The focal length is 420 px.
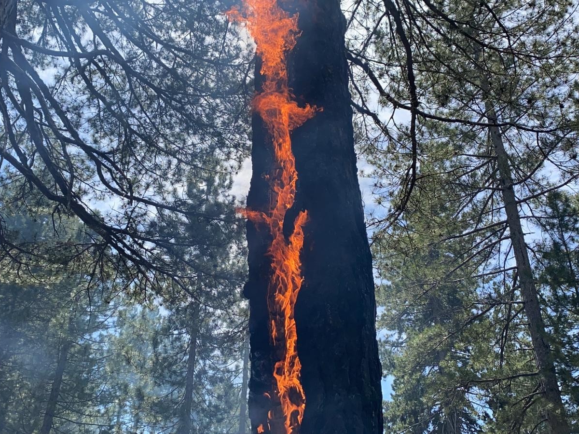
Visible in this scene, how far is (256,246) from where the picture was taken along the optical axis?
3.46 metres

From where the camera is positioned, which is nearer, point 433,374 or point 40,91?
point 40,91

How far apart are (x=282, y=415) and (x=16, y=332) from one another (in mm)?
16191

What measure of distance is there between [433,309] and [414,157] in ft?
45.8

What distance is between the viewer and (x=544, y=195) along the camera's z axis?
915 cm

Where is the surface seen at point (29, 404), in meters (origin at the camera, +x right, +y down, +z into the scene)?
(-9.91, 7.15, 15.72)

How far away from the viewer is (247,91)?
675 centimetres

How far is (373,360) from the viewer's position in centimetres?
302

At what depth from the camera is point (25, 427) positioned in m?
14.9

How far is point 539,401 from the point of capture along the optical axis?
8031mm

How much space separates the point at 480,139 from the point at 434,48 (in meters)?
4.43

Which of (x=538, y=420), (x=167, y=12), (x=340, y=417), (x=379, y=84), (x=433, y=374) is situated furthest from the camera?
(x=433, y=374)

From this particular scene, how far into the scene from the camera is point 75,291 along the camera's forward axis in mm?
15130

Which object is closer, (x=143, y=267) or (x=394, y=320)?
(x=143, y=267)

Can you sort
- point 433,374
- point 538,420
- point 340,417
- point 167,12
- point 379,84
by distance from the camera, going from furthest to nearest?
point 433,374 > point 538,420 > point 167,12 > point 379,84 > point 340,417

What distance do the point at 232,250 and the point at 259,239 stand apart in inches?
218

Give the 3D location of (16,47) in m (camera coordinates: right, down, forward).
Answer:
(-3.78, -2.35, 5.70)

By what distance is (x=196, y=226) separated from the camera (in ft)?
23.2

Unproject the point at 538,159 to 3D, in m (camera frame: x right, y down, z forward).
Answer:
(3.99, -0.93, 6.83)

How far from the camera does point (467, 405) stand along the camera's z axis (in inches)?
371

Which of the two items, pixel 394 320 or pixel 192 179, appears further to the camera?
pixel 394 320

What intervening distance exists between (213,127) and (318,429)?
5645 mm

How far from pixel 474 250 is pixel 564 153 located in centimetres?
471
